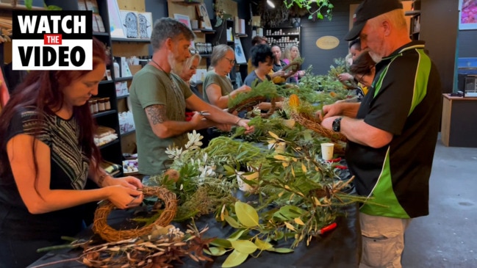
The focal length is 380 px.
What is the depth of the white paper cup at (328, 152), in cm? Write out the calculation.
Edge pixels: (327, 142), (327, 161)
True size parallel to the image plane ≈ 11.3 cm
Size in the image = 161 − 142 = 19 px
Distance from the camera = focal length × true size ÷ size in the image = 380 × 11.3 ÷ 19 = 226.0 cm
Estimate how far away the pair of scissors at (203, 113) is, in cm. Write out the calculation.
Edge pixels: (185, 115), (209, 114)
True size parallel to the image plane ≈ 18.8 cm
Size in the image = √((209 − 185)² + (115 − 114)²) = 24 px
Distance from the camera = focal length × true size ÷ size in the image = 380 × 18.8 ÷ 24 = 297.7 cm
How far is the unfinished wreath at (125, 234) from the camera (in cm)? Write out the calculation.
Edge pixels: (92, 228), (177, 200)
True size parallel to the image plane ≈ 34.3 cm
Size in the image = √((177 − 92)² + (228 − 200)²) = 89 px
Distance from the camera = focal length × true size ÷ size in the image = 380 × 34.3 ÷ 89 = 146.4 cm
